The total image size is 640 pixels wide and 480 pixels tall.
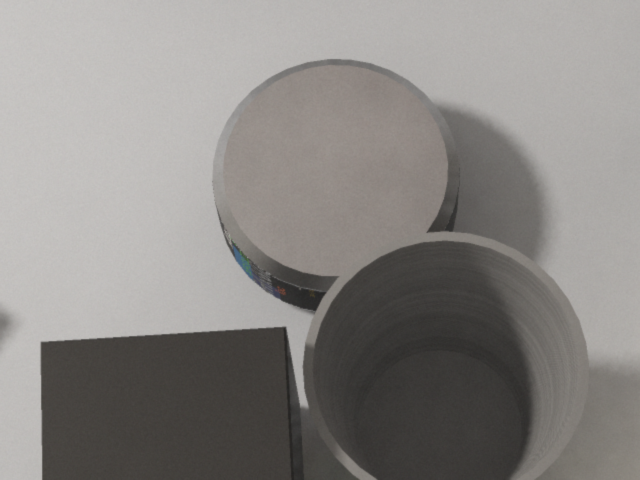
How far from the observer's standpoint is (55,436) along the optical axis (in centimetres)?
64.1

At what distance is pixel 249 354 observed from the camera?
2.123 feet

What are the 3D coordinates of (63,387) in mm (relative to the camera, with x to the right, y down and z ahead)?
(-77, 44, 646)

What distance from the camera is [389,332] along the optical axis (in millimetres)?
720

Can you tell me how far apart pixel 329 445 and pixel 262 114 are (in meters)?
0.140

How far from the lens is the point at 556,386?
68.6 cm

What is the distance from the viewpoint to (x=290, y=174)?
734mm

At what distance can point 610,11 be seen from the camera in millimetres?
787

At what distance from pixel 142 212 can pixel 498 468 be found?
0.157 metres

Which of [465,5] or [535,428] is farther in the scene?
[465,5]

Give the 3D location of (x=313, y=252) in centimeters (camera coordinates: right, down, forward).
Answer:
(-0.2, 0.4, 72.5)

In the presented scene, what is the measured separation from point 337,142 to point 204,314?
3.07 inches

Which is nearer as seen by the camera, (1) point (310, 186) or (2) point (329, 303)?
(2) point (329, 303)

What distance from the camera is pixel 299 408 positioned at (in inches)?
28.89

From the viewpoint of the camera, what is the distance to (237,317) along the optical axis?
755mm

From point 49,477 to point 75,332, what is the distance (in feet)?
0.407
